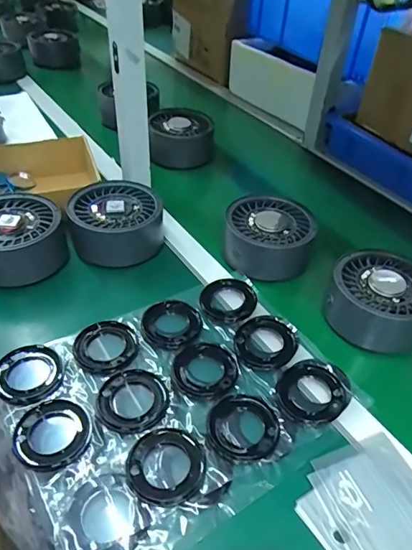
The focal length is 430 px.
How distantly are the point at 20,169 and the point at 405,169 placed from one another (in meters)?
0.726

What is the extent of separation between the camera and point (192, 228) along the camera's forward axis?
3.650 feet

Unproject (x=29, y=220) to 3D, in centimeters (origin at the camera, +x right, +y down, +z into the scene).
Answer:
(-25.4, -7.8, 63.6)

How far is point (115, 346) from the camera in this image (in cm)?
53.1

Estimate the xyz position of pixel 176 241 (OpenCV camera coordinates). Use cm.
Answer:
(-4.8, -5.3, 70.9)

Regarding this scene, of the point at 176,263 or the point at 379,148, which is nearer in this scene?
the point at 176,263

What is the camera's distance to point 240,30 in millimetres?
1179

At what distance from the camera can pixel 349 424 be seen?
465 mm

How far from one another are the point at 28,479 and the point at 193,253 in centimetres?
41.6

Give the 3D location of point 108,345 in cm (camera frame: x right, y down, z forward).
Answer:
(-12.0, 8.7, 53.5)

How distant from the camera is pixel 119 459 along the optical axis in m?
0.430

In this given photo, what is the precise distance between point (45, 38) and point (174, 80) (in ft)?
1.303

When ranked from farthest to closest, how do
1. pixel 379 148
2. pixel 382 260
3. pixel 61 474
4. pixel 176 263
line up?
1. pixel 379 148
2. pixel 176 263
3. pixel 382 260
4. pixel 61 474

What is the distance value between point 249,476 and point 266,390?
10.6cm

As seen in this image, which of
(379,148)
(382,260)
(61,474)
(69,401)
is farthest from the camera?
(379,148)

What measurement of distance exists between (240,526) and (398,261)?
409mm

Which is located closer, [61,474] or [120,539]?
[120,539]

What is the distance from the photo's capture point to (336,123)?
0.908m

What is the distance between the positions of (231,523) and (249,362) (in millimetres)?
188

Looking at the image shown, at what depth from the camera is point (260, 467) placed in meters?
0.430

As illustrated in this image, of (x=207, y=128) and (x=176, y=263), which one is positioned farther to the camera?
(x=207, y=128)

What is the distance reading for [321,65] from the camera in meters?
0.892

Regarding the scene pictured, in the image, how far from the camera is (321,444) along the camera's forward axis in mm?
450
